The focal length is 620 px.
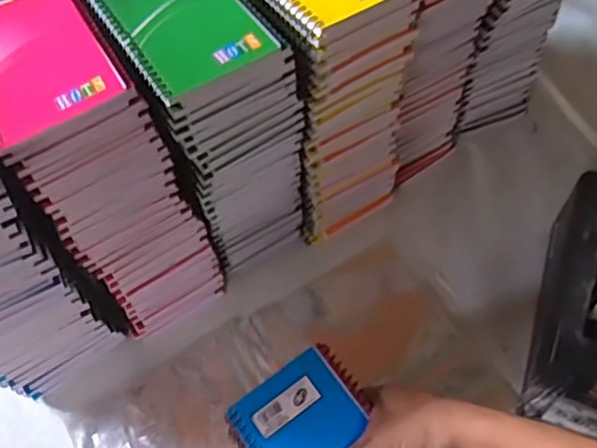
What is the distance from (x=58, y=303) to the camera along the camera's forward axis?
0.46m

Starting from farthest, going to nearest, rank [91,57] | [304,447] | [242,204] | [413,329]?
[413,329], [242,204], [304,447], [91,57]

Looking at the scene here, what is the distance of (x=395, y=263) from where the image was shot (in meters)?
0.60

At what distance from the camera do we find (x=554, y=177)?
25.61 inches

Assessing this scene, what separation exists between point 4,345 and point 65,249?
9.2 cm

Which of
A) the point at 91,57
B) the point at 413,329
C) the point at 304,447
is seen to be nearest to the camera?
the point at 91,57

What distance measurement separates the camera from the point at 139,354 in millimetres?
559

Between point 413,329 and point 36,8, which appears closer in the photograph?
point 36,8

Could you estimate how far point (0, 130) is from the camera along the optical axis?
1.177ft

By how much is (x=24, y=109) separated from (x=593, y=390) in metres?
0.42

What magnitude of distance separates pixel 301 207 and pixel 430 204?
0.14m

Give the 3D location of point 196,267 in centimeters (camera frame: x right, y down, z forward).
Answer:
(-8.9, 3.8, 54.0)

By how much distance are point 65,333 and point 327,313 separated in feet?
0.81

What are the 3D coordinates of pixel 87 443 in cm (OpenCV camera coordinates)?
(-17.3, 17.9, 51.0)

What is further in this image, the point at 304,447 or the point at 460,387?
the point at 460,387

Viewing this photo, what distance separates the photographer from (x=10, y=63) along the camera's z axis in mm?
386

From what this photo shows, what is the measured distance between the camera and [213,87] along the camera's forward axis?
1.293 feet

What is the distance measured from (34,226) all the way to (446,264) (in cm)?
36.7

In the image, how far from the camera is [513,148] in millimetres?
671

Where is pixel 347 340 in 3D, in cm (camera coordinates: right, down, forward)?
(4.7, 11.3, 60.7)

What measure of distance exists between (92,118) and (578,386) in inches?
14.86

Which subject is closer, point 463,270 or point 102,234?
point 102,234

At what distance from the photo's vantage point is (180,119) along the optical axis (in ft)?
1.29
